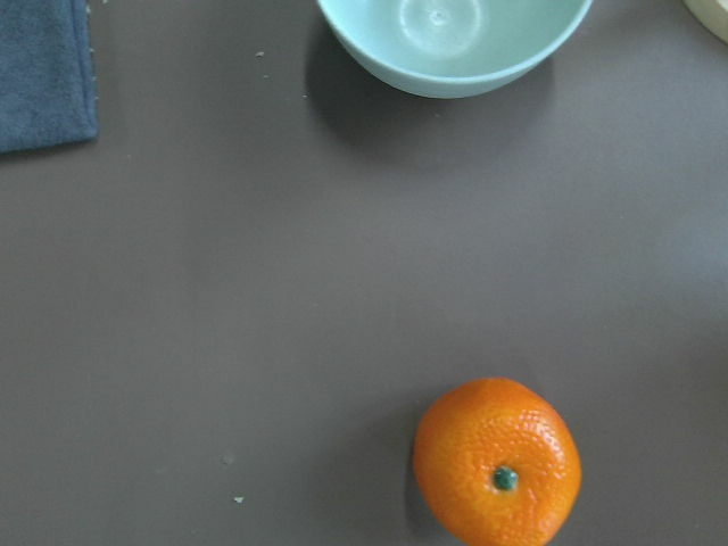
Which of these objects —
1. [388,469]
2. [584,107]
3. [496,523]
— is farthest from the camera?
[584,107]

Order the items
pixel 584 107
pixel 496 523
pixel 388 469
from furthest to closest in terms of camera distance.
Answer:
1. pixel 584 107
2. pixel 388 469
3. pixel 496 523

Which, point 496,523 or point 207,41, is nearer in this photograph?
point 496,523

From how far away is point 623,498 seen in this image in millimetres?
259

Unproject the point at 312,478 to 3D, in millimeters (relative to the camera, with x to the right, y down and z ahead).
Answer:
(-27, 104, 264)

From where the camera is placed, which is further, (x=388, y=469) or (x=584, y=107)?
(x=584, y=107)

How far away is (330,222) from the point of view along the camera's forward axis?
0.28m

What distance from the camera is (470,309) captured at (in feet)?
0.89

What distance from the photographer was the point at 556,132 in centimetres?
28.3

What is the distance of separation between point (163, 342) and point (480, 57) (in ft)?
0.74

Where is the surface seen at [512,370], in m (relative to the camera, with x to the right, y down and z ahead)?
(0.075, 0.050, 0.268)

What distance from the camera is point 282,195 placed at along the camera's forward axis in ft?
0.93

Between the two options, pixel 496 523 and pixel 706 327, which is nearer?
pixel 496 523

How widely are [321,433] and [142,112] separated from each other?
0.20m

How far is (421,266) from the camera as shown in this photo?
27.6cm

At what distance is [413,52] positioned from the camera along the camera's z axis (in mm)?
284

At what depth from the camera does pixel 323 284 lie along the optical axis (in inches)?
10.87

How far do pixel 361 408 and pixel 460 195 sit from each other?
0.12 meters

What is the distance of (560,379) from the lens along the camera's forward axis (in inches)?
10.50

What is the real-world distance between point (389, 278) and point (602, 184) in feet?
0.40

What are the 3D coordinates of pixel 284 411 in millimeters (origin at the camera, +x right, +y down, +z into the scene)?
(-41, 71, 269)

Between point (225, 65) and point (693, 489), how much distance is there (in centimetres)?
32.9

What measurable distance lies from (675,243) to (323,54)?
21.4cm
